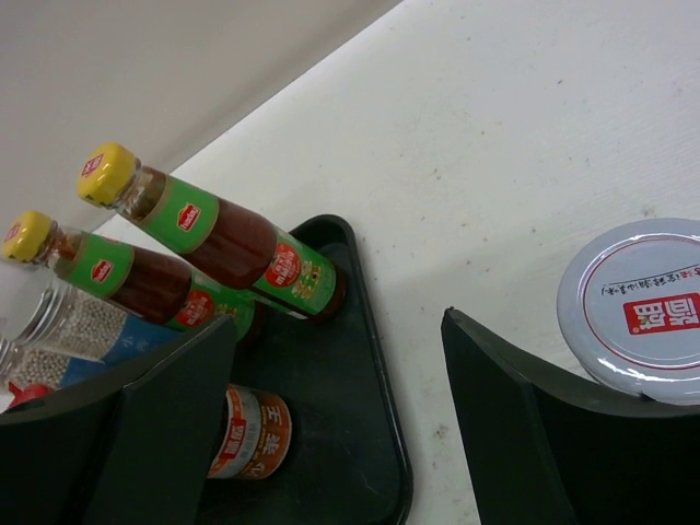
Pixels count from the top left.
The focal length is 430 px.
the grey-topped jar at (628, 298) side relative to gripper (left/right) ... right
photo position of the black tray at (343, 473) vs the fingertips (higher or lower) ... lower
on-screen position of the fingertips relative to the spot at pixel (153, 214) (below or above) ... below
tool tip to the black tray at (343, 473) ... 17.4 cm
